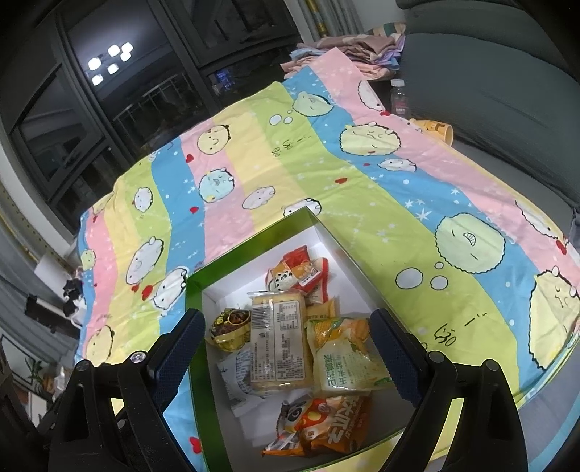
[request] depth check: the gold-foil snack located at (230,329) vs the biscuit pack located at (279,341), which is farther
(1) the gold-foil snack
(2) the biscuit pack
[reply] (1)
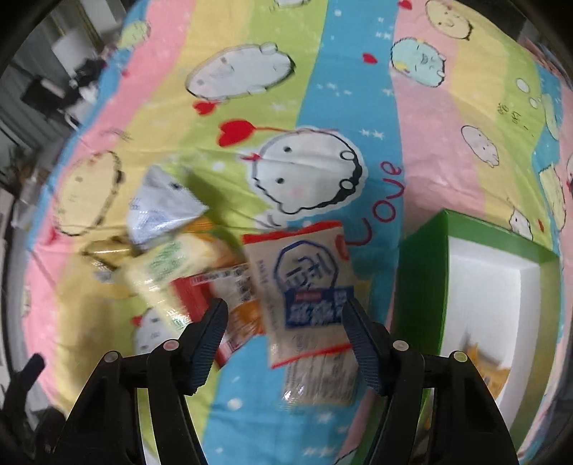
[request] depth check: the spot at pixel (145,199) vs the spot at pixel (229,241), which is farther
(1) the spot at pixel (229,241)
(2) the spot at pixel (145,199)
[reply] (1)
